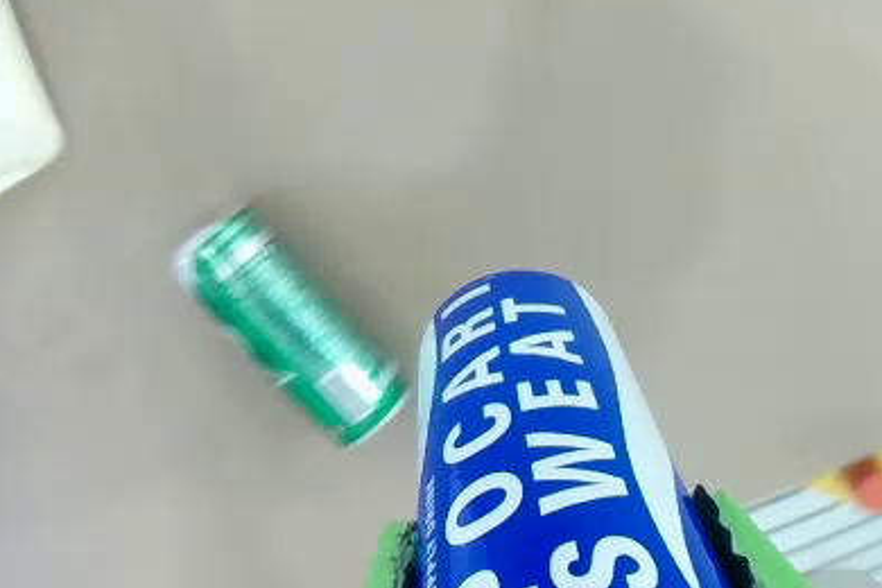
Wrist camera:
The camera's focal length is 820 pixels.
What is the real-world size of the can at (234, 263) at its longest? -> 13.4 cm.
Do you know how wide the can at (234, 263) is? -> 4.8 cm.
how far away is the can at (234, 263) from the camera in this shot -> 38.1 cm.
